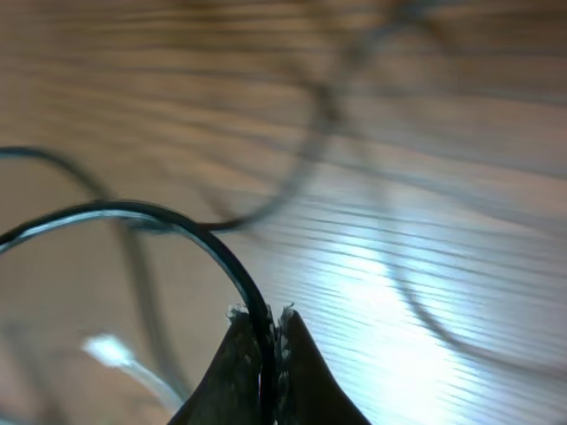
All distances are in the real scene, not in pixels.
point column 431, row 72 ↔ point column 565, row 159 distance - 0.06 m.
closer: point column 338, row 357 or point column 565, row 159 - Point column 565, row 159.
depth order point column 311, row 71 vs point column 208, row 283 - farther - Point column 208, row 283.
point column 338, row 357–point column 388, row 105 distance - 0.14 m.
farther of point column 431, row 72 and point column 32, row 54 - Point column 32, row 54.
